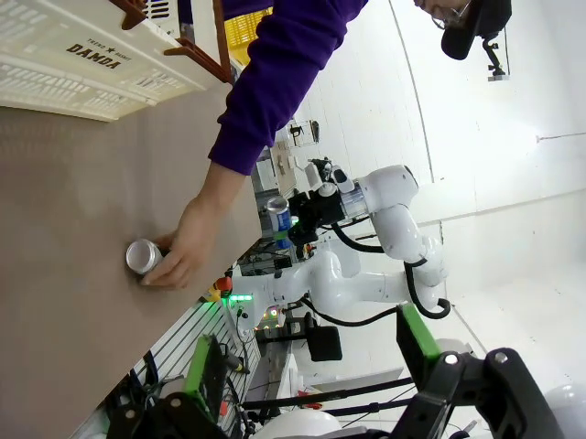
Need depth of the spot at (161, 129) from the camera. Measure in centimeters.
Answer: 60.2 centimeters
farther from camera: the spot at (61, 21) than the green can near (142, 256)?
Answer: no
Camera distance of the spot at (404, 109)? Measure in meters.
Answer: 4.328 meters
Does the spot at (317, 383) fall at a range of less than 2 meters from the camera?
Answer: yes
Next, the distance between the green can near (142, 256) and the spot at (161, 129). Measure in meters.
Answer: 0.294 meters
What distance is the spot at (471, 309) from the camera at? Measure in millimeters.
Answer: 4345 millimeters
